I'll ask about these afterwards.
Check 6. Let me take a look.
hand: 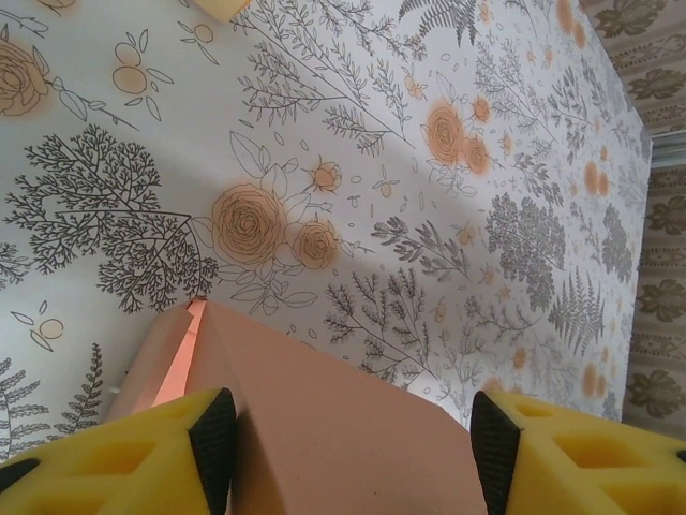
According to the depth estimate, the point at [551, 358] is 42.2 centimeters from the camera.
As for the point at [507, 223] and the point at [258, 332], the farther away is the point at [507, 223].
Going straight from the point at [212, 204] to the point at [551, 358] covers 37.7 centimeters.
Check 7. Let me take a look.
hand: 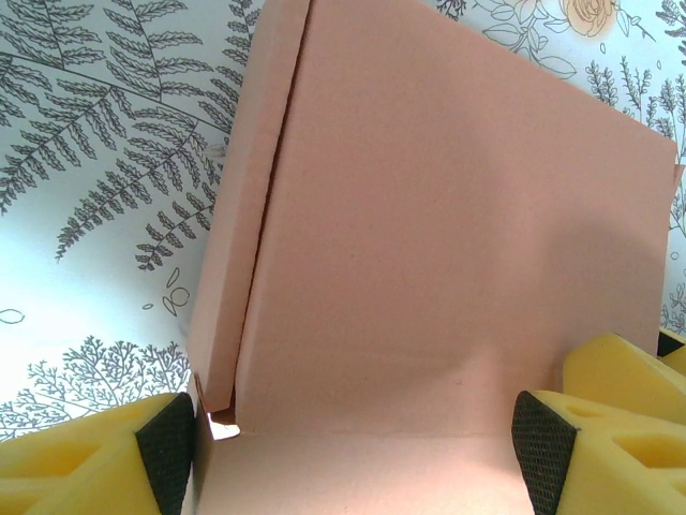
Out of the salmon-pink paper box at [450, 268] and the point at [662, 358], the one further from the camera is the point at [662, 358].
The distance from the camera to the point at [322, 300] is 9.2 centimeters.
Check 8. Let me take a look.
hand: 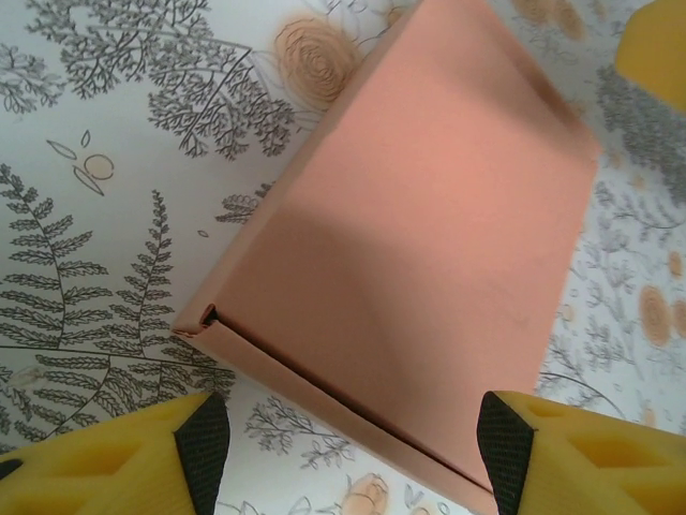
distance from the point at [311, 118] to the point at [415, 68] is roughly 4.5 centimeters
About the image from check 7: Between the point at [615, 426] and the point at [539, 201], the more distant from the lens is the point at [539, 201].
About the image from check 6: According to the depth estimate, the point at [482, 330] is 34.0 centimeters from the camera.
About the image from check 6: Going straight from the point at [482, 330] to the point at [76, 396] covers 28.2 centimeters.
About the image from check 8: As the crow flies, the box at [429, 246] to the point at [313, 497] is 8.9 centimeters.
